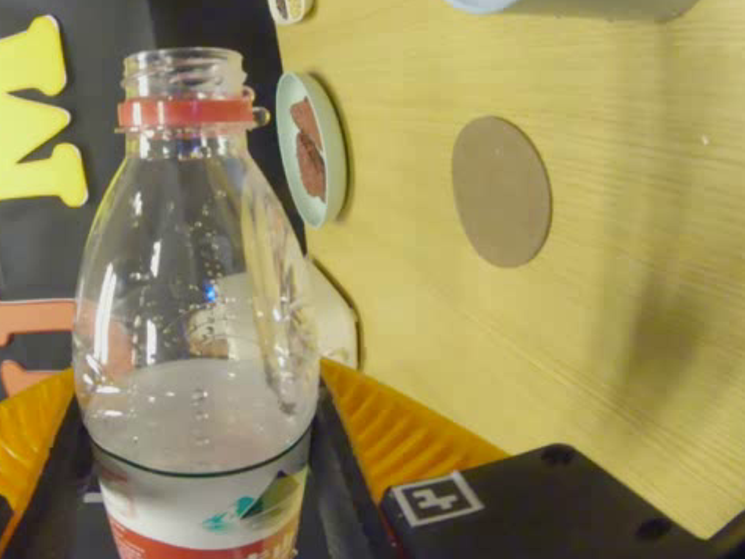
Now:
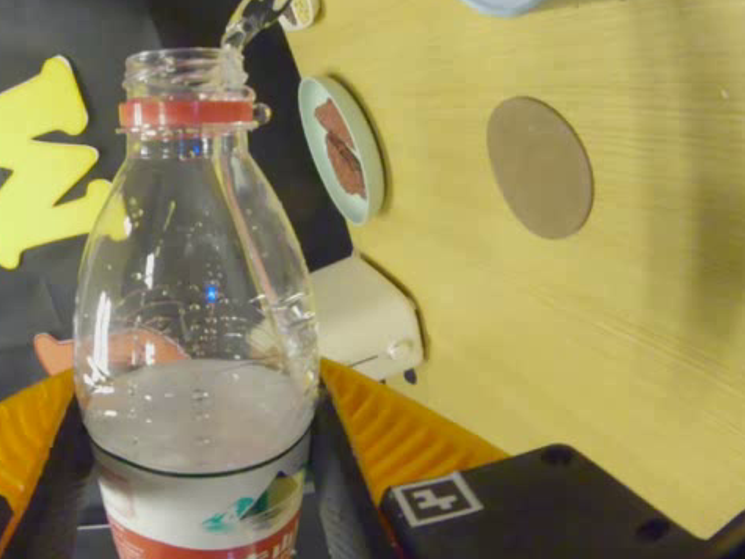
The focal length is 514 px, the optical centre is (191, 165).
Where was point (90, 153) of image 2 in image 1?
[62, 115]
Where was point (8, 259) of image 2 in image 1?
out of view
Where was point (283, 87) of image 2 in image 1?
[266, 81]
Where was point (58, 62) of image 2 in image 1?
[47, 20]
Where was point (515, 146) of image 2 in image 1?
[479, 168]
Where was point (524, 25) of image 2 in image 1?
[507, 43]
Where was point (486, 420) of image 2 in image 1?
hidden
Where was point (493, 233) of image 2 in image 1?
[441, 252]
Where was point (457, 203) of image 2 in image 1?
[411, 217]
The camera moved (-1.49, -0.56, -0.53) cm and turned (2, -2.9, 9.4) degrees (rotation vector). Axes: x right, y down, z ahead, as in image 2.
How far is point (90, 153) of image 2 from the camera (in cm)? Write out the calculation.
Match in image 1: (62, 115)
Lens distortion: too large to triangulate
Depth ≈ 85.5 cm
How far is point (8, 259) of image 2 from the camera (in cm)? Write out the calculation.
Match in image 1: out of view, so can't triangulate
Depth ≈ 90.8 cm
